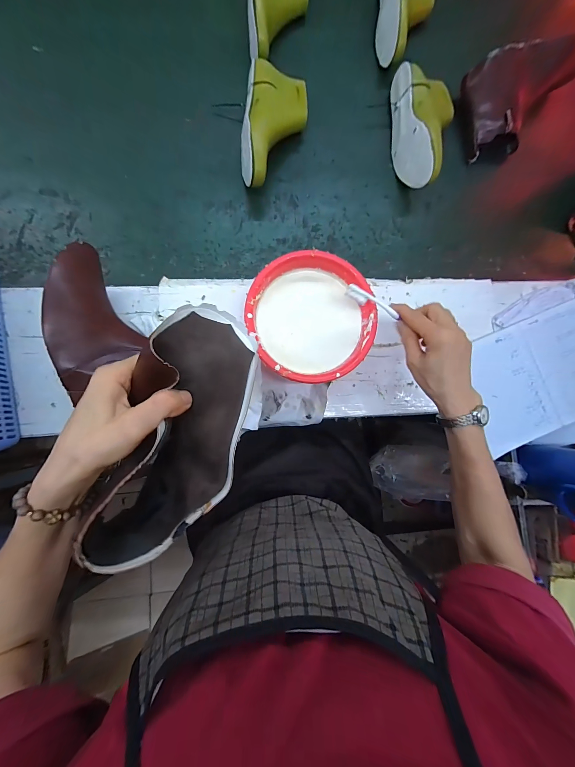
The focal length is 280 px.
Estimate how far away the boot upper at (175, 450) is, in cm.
26.3
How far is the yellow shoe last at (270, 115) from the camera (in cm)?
49.6
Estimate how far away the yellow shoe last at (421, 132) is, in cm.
52.4
